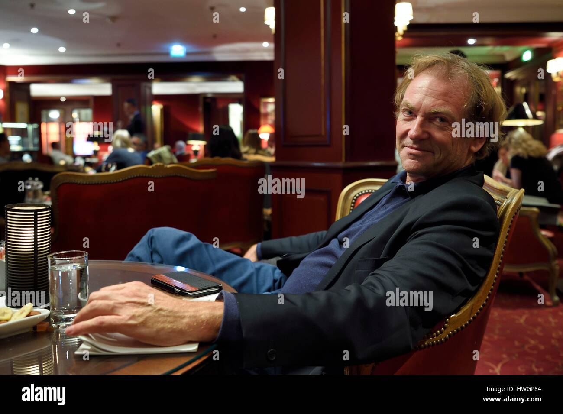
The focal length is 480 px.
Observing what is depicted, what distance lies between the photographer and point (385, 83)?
3.62 meters

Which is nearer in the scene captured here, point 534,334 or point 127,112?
point 534,334

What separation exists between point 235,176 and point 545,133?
7.06m

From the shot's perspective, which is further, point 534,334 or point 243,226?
point 243,226

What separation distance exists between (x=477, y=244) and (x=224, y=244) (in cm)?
335

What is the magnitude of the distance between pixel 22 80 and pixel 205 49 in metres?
4.76

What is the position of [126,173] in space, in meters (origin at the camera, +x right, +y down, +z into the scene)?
(-0.97, -0.21, 2.99)

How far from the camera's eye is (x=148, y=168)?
3.11 m

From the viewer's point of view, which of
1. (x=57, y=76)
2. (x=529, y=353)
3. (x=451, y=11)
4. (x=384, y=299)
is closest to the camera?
(x=384, y=299)

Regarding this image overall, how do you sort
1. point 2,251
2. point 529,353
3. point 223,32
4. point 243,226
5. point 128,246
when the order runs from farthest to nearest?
point 223,32 → point 243,226 → point 128,246 → point 529,353 → point 2,251

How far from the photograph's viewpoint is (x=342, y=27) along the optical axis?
3441 mm

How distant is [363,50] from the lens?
11.6ft

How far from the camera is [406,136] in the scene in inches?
57.3

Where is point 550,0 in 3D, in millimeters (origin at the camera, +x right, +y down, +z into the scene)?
(3772, -2892, 6711)

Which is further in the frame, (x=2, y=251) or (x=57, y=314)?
(x=2, y=251)

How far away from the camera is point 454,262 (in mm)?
1010

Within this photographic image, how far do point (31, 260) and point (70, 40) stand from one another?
956 centimetres

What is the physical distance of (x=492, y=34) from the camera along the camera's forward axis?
7590 millimetres

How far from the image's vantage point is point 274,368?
118 cm

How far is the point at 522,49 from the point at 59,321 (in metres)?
10.7

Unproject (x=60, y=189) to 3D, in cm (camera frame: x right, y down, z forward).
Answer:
(-129, -11, 280)

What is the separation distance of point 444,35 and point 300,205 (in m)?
5.36

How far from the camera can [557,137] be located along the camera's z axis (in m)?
8.48
